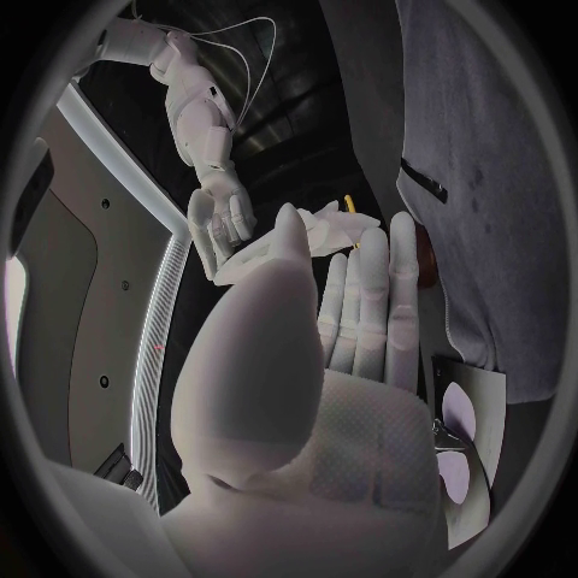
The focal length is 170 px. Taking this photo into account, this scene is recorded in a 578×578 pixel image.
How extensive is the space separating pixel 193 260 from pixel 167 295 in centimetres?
32.8

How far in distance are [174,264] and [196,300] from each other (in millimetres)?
401

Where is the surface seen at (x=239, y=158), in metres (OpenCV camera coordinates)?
(-0.354, -0.717, 0.944)

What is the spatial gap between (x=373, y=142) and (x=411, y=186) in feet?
0.69

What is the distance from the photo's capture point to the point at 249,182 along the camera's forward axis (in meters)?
1.11

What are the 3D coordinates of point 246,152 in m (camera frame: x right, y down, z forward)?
(-0.296, -0.729, 0.914)

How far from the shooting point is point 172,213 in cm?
114.1

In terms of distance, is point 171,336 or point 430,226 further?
point 171,336

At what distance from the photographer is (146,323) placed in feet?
3.09

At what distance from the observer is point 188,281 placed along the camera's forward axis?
122.0 cm

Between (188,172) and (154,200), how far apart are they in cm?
35.9

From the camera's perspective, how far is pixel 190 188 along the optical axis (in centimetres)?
107.7

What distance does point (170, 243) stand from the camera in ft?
3.77

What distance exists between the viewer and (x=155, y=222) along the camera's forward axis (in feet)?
3.31

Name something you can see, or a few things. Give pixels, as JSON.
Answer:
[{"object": "packet", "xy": [472, 403]}]

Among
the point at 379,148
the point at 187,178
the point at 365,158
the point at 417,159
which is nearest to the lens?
the point at 417,159

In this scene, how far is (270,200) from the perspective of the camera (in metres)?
1.04

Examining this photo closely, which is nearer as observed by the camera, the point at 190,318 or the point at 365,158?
the point at 365,158
